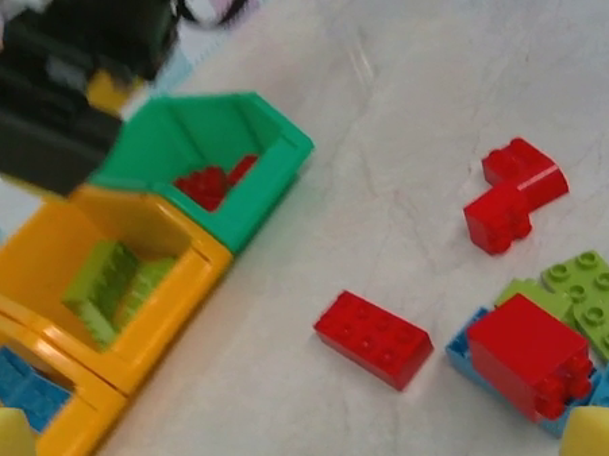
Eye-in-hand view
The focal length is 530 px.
> how far away is the surface at <6, 58> from the camera in this shot
(Unit: millimeters) Just the number.
234
> How far from the camera would you say the surface at <56, 312> is in millimeters? Just the number.
451
> Say whether the surface at <431, 116> is located less than 300 mm from the camera that shot this.
No
> Identify whichever of the surface at <509, 97> and the surface at <567, 178> lies farther from the camera.
surface at <509, 97>
> distance the surface at <509, 97> and the surface at <215, 449>
(Unit: millimeters) Just the number.
342
